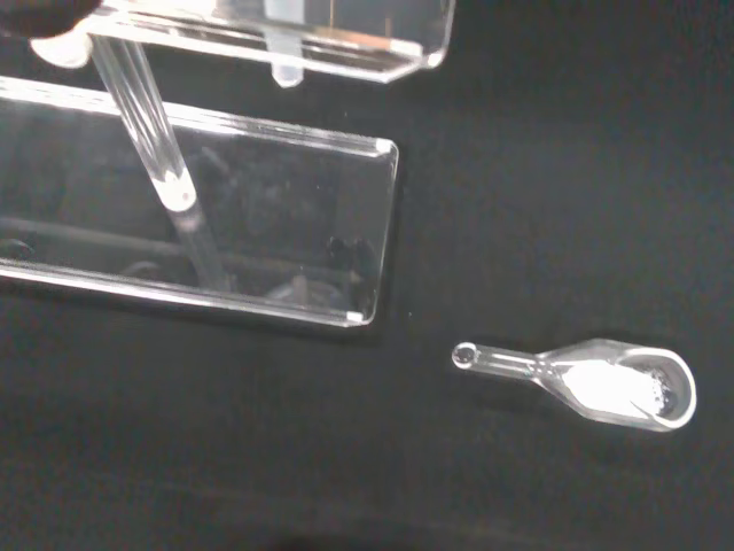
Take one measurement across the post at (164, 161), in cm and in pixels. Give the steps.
Actual span ~ 1.6 cm
Opposite edges: (146, 170), (181, 153)
Span in pixels = sqrt((181 - 146)**2 + (170 - 153)**2) = 39 px
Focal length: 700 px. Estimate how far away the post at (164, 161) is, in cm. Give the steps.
Depth = focal length * actual span / span in pixels = 700 * 1.6 / 39 = 28.7 cm
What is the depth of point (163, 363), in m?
0.31
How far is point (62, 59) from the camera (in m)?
0.19
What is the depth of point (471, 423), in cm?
31.4
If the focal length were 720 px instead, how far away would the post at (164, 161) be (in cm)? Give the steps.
Depth = focal length * actual span / span in pixels = 720 * 1.6 / 39 = 29.5 cm
